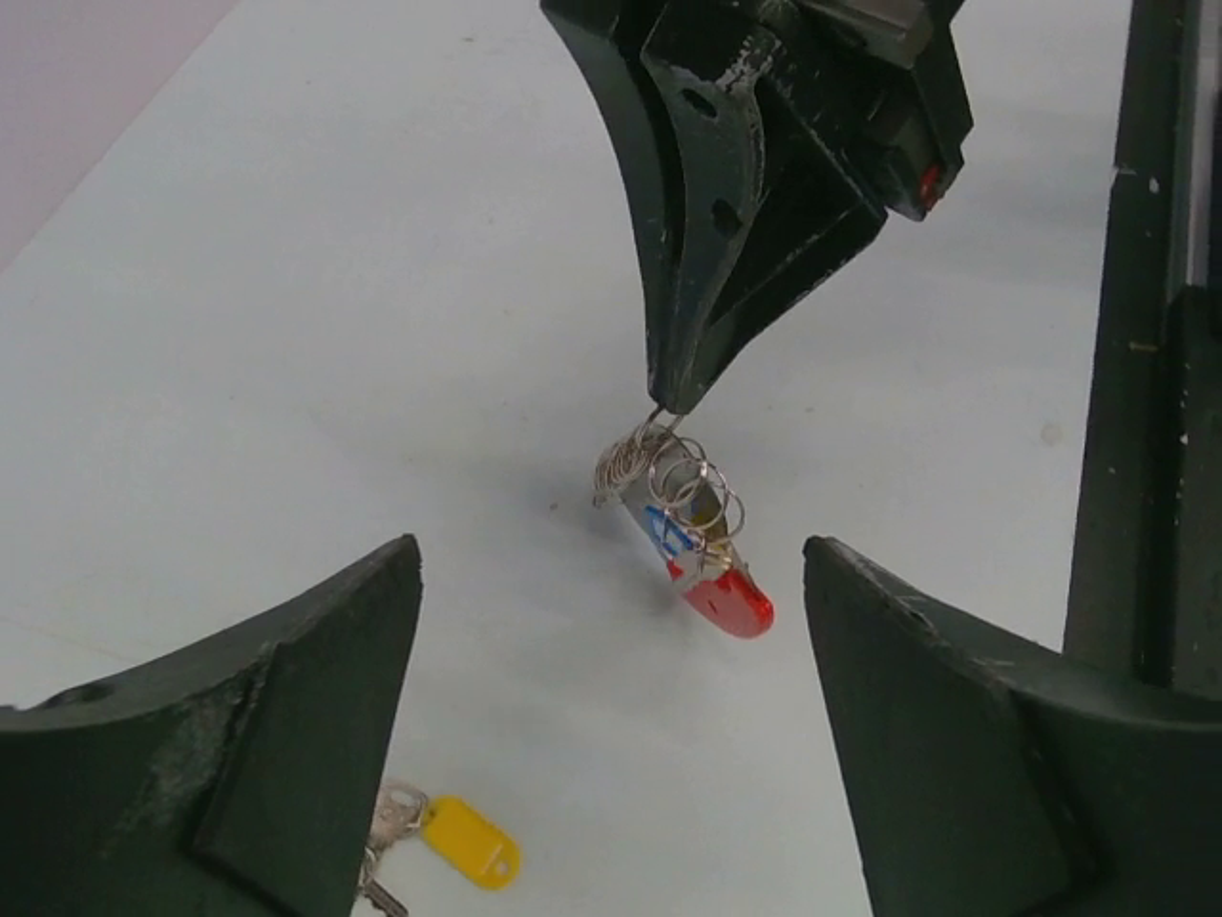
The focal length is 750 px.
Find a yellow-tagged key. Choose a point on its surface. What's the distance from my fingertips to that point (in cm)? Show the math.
Where the fingertips would meet: at (608, 552), depth ≈ 14.9 cm
Yellow-tagged key: at (461, 835), depth ≈ 31.9 cm
Forward = object depth − fingertip depth = 31.9 − 14.9 = 17.0 cm
Right of the fingertips ≈ -6.6 cm
Down from the fingertips ≈ 14.2 cm
Straight-line distance = √(forward² + right² + down²) = √(17.0² + (-6.6)² + 14.2²) = 23.1 cm
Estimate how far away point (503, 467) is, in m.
0.41
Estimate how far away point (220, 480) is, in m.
0.42
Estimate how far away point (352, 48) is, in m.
0.60
